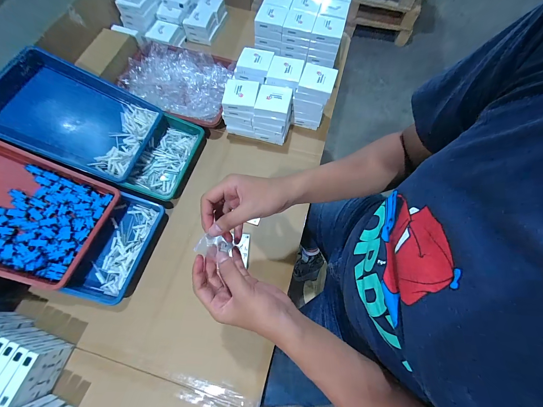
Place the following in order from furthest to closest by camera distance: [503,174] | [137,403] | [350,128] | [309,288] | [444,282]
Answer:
[350,128] > [309,288] > [137,403] > [444,282] > [503,174]

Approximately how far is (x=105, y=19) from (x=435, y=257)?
101.0cm

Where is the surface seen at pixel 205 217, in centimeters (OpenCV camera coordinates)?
(-9.2, 1.9, 31.8)

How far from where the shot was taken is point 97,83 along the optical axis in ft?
1.949

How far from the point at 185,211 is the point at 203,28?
0.626 m

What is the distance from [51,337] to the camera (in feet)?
1.562

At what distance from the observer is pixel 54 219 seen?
0.498 m

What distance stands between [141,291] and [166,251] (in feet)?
0.335

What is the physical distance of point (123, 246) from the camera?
0.544m

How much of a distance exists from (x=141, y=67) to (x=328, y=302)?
85.8 cm

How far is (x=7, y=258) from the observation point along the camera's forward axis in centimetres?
44.8

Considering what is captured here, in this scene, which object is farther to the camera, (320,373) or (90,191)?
(90,191)

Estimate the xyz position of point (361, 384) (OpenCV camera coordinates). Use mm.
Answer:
(113, 227, 286)

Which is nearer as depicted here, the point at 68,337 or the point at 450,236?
the point at 450,236

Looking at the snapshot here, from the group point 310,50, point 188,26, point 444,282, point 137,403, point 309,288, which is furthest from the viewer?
point 309,288

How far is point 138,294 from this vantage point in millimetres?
533

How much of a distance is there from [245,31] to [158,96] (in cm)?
56.6

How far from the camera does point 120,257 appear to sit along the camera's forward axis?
0.534m

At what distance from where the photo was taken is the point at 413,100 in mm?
359

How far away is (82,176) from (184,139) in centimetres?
25.7

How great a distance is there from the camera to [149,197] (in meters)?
0.570

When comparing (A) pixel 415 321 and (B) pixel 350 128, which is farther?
(B) pixel 350 128

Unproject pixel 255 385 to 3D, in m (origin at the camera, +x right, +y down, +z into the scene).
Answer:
(-0.032, 0.370, 0.463)
